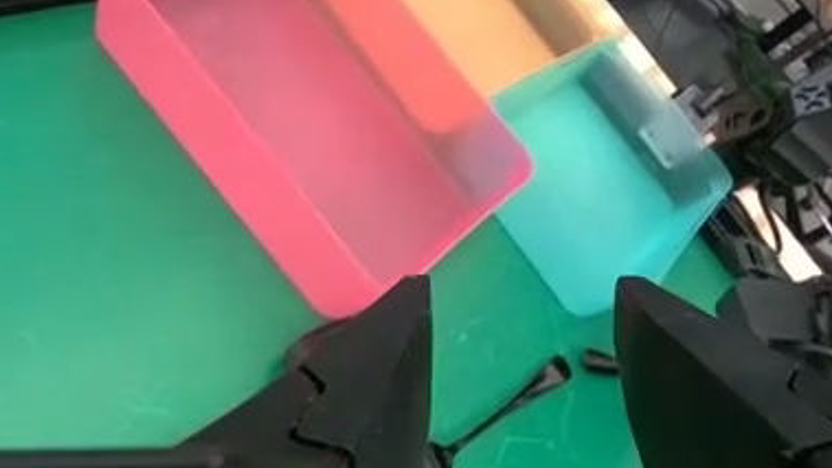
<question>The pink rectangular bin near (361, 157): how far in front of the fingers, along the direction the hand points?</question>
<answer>384 millimeters</answer>
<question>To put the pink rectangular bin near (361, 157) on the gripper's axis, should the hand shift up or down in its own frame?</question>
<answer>down</answer>
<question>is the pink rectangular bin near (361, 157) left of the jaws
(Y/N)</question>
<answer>Y</answer>
